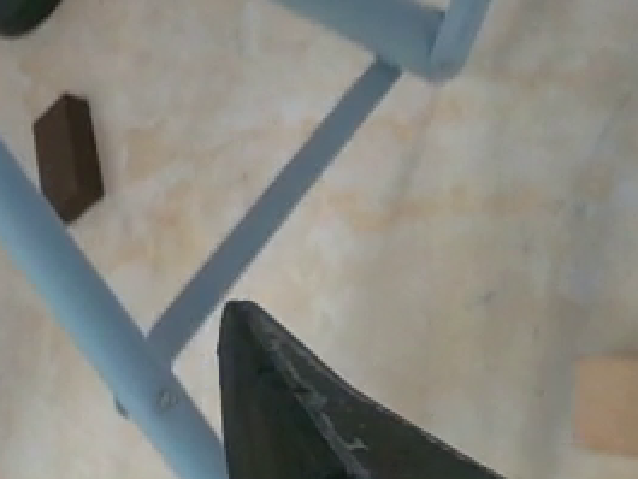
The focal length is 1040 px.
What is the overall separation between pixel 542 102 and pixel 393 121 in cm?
5.6

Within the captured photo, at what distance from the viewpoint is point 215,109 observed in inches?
17.29

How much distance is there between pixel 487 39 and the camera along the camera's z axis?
35.6 cm

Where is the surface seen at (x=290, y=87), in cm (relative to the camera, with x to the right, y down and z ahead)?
(-1.2, -6.0, 41.2)

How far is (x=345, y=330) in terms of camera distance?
368mm

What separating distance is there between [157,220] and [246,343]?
0.33 meters

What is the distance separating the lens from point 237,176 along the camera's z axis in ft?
1.39

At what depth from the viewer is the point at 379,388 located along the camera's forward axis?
1.162 ft

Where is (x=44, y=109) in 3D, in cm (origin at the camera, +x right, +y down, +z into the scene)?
(-14.5, -6.9, 53.4)

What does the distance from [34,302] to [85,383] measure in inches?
2.47

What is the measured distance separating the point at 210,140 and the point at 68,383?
5.10 inches

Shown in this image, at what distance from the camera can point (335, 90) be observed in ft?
1.30

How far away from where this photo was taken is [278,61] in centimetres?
42.2

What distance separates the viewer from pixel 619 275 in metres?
0.31

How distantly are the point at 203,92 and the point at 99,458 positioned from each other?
0.534 feet

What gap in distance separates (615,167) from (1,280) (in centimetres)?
32.2

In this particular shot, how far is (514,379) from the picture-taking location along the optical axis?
0.32 m

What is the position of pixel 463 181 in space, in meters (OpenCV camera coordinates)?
(0.044, -0.019, 0.350)
